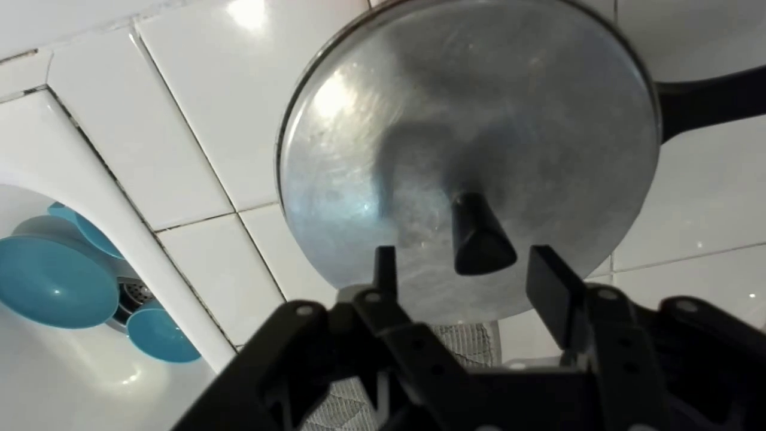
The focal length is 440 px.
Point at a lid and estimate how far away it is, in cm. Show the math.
Location: (371, 180)
Edges: (278, 161), (657, 161)
Size in pixels = 657 − 278 = 379 px
Real size ≈ 14.9 cm
Depth = focal length × real size ÷ size in pixels = 440 × 14.9 ÷ 379 = 17.3 cm
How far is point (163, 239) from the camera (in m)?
0.279
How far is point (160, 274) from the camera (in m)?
0.293
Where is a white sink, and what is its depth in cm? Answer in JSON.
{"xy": [75, 161], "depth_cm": 24.6}
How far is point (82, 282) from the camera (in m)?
0.525
